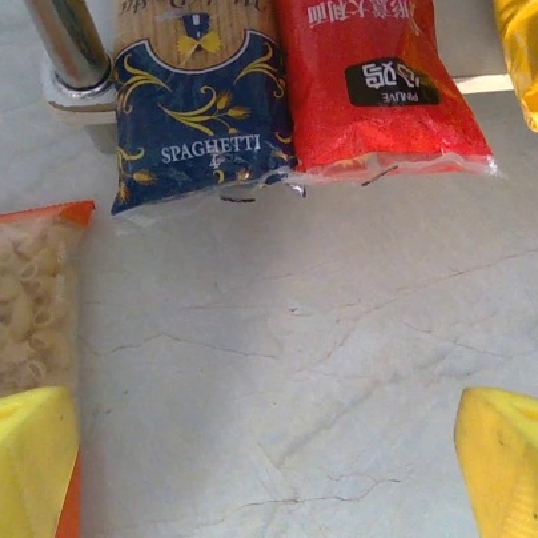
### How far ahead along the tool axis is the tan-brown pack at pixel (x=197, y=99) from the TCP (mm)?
about 144mm

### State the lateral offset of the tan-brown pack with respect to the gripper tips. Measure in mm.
left by 27mm

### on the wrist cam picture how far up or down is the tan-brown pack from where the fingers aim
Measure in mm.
up by 23mm

